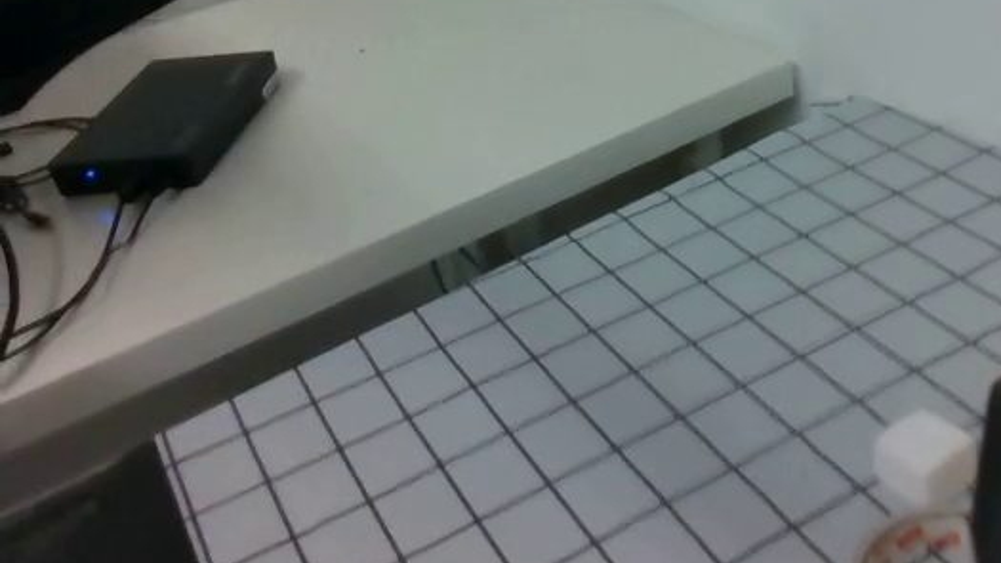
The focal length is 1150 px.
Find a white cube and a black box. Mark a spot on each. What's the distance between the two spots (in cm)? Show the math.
White cube: at (925, 460), depth ≈ 45.2 cm
Black box: at (172, 125), depth ≈ 77.1 cm
Offset in the image plane ≈ 43.1 cm
Depth offset = 77.1 − 45.2 = 31.9 cm
Total distance = √(offset in the image plane² + depth offset²) = √(43.1² + 31.9²) = 53.6 cm
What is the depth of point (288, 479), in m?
0.522
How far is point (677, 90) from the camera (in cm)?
78.1
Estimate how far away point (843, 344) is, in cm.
54.5
